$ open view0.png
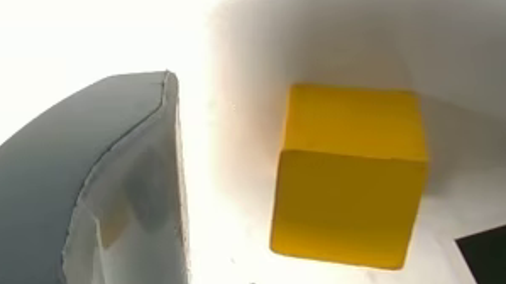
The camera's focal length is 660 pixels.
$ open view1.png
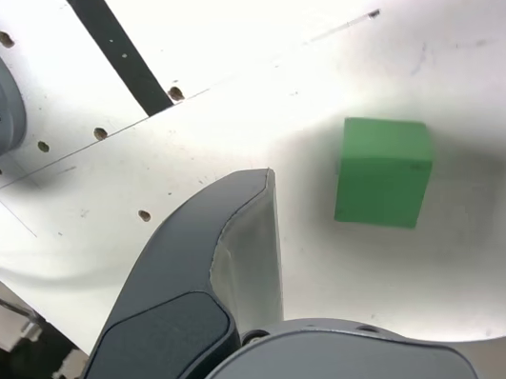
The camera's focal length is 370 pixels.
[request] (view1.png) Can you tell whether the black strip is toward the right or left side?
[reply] left
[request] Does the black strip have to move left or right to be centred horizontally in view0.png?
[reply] left
